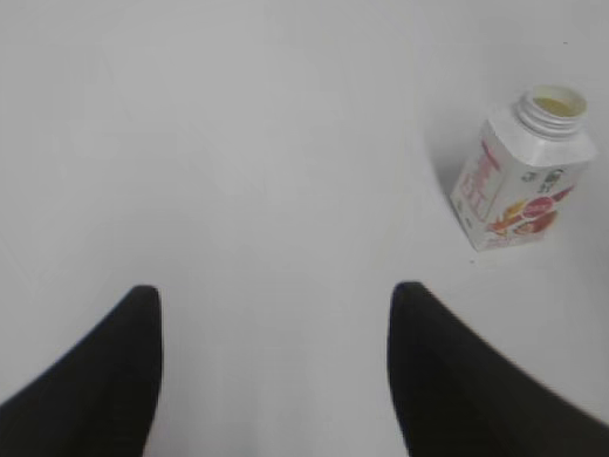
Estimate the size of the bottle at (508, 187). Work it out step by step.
True size ≈ 12.2 cm
Edges: (472, 244), (572, 89)
Size in the image = √((572 − 472)² + (244 − 89)²) = 184 px
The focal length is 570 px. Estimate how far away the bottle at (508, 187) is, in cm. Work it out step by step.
Distance = focal length × true size ÷ size in the image = 570 × 12.2 ÷ 184 = 37.8 cm
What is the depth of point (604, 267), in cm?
40.1
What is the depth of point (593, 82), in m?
0.527
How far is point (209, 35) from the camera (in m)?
0.573
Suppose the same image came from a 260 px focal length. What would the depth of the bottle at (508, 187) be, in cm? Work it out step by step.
Distance = focal length × true size ÷ size in the image = 260 × 12.2 ÷ 184 = 17.2 cm
